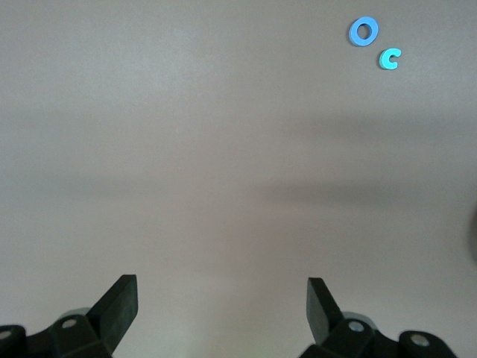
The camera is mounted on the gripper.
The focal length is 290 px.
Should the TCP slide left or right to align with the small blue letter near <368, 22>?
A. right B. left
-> A. right
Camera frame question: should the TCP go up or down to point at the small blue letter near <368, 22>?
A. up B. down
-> A. up
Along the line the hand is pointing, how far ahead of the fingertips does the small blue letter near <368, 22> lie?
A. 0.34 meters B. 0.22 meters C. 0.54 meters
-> B. 0.22 meters
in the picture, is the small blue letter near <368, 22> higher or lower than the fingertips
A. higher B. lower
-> A. higher
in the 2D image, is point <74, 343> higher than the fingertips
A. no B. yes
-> A. no
